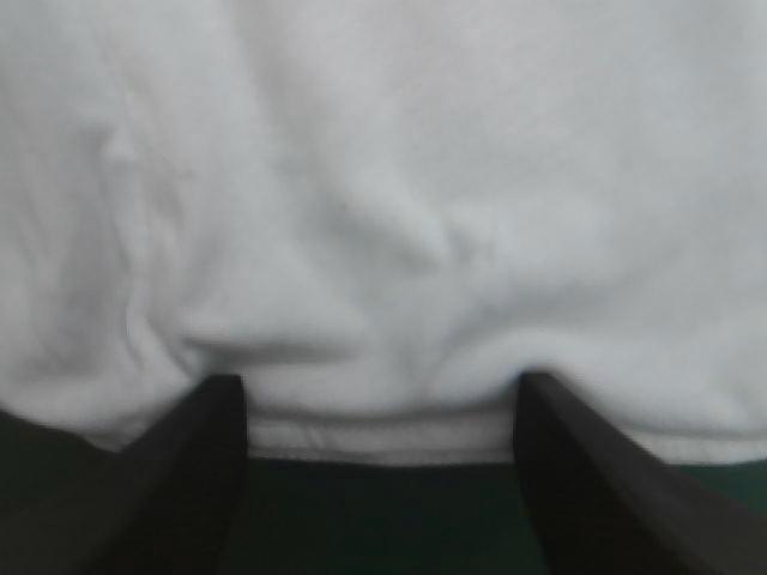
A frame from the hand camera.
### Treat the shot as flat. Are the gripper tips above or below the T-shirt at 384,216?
below

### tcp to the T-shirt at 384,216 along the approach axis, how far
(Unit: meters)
~0.006m

